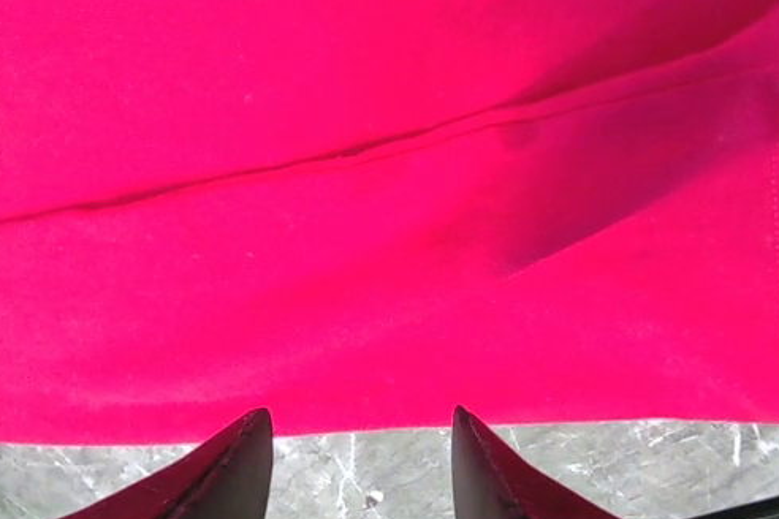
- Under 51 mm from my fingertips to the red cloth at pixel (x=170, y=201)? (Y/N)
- N
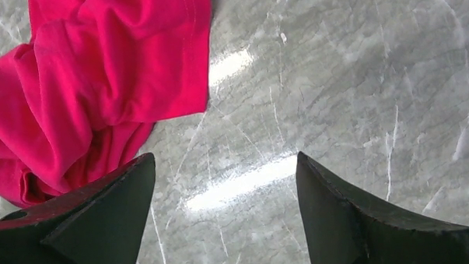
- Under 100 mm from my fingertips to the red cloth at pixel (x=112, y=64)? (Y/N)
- N
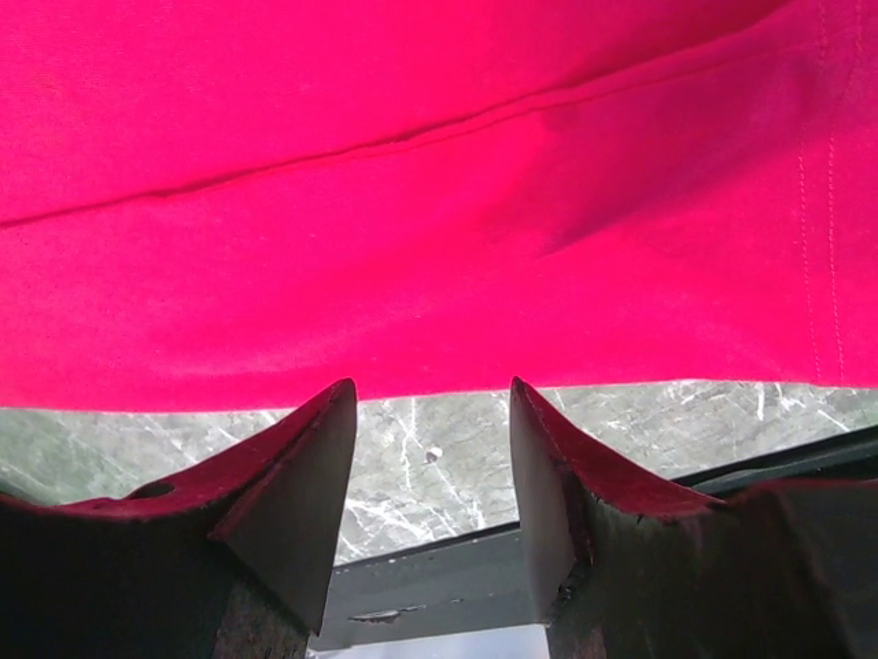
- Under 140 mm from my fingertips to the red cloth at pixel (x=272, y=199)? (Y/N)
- Y
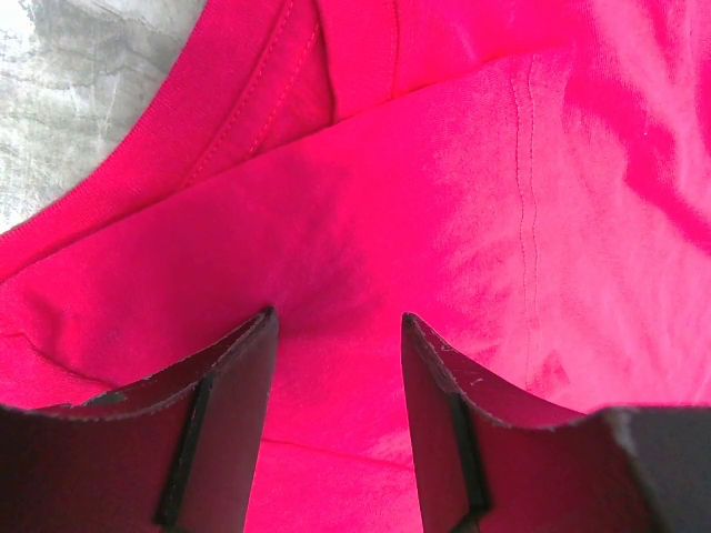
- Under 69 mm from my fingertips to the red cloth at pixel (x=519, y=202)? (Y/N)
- N
